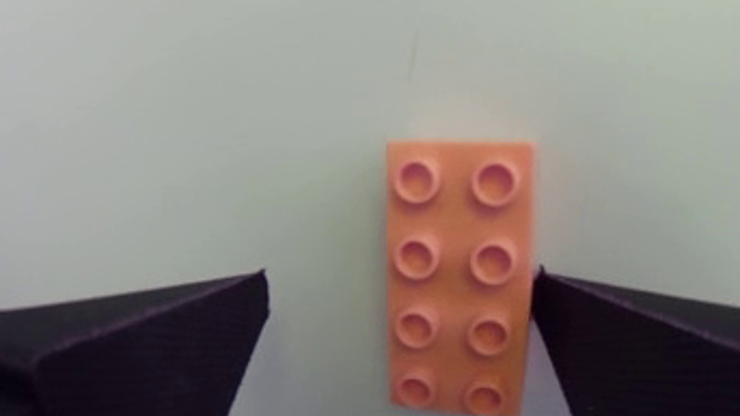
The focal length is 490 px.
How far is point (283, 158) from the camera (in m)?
0.131
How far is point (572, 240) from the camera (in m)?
0.109
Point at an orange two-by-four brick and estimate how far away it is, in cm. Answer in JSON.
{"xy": [460, 274], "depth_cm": 10.0}
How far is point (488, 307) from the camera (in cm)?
9.9
